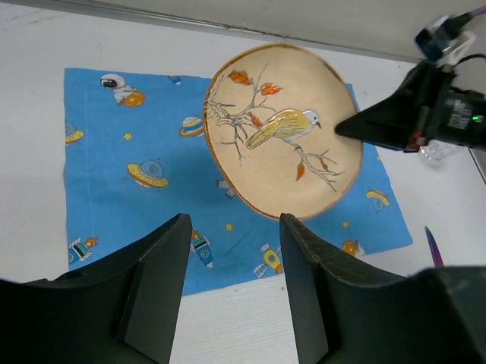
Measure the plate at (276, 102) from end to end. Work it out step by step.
Physical size ≈ 19.0 cm
Opposite edges: (245, 52), (324, 210)
Size in the image = sqrt((324 - 245)^2 + (210 - 52)^2) = 177 px
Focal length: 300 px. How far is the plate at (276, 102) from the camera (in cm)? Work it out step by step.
Distance = focal length * physical size / size in the image = 300 * 19.0 / 177 = 32.2 cm
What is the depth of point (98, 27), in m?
0.499
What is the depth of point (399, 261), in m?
0.512
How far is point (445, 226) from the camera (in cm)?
58.3
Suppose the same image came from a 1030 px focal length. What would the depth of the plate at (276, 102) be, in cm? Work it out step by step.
Distance = focal length * physical size / size in the image = 1030 * 19.0 / 177 = 110.6 cm
